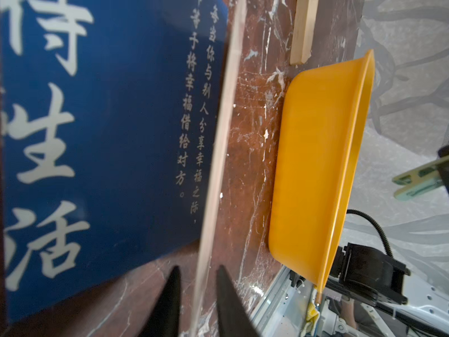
Question: Quick sanity check: is the yellow tray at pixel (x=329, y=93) closer than 40 cm to the end effector tips? True or false?
Answer: true

